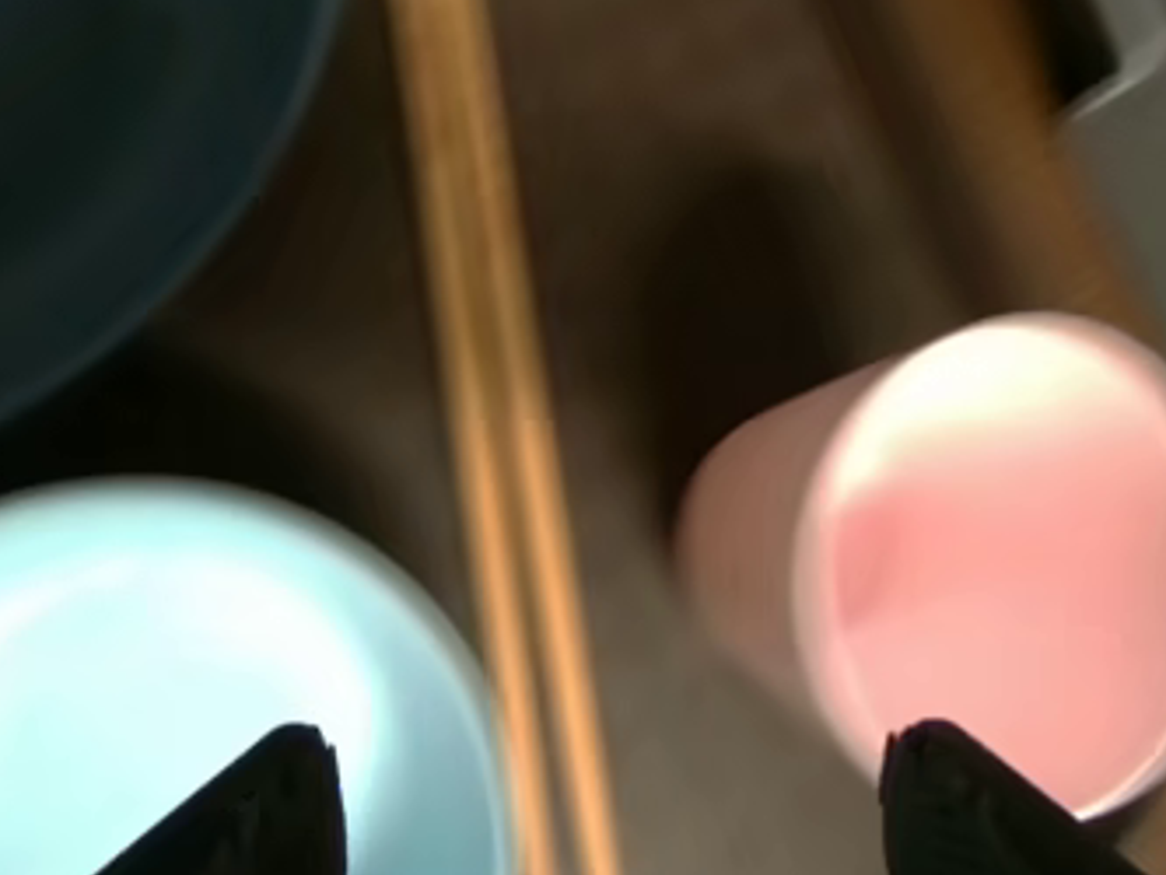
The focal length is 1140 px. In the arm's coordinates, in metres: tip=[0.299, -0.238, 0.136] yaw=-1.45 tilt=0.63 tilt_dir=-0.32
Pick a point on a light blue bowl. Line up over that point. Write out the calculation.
Light blue bowl: at (47, 663)
Spot straight below the gripper: (426, 648)
Error right in the picture: about -0.062 m
Error up in the picture: about -0.007 m
Picture right, in the arm's axes = (cos(yaw), sin(yaw)) = (cos(-1.45), sin(-1.45)) = (0.121, -0.993)
Picture up, in the arm's axes = (-sin(yaw), cos(yaw)) = (0.993, 0.121)
Move = error right * picture right + error up * picture up = -0.062 * (0.121, -0.993) + (-0.007) * (0.993, 0.121) = (-0.014, 0.061) m
Target = tip + move = (0.299, -0.238) + (-0.014, 0.061) = (0.285, -0.177) m
Distance to move = sqrt((-0.014)^2 + 0.061^2) = 0.063 m
Lined up before the move (within 0.02 m)? 0.063 >= 0.02, so no
